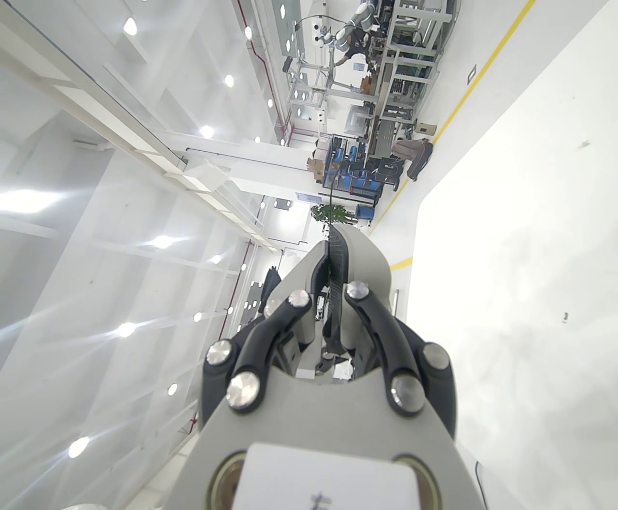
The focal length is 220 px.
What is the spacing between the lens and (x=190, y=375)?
20.356ft

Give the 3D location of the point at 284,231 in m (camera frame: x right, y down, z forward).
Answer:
(-1.582, -0.267, 7.876)

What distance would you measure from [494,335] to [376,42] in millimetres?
4503

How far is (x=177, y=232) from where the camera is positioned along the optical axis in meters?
5.604

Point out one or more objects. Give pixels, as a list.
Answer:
- zip tie (330, 202)

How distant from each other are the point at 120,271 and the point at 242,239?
405.7cm

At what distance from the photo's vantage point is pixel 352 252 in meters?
0.104

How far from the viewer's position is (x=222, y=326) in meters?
7.334

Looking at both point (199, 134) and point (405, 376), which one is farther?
point (199, 134)

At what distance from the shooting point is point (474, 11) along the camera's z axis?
2242 millimetres

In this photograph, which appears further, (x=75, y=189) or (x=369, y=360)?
(x=75, y=189)

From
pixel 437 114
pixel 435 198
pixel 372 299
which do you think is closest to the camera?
pixel 372 299

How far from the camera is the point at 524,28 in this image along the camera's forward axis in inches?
56.45

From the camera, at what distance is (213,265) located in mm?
6882

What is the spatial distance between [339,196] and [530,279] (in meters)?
5.288

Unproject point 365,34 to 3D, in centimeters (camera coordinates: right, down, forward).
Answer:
(55.1, -298.8, 314.8)

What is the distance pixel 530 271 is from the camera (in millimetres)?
294

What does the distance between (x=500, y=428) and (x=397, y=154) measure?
10.671 feet
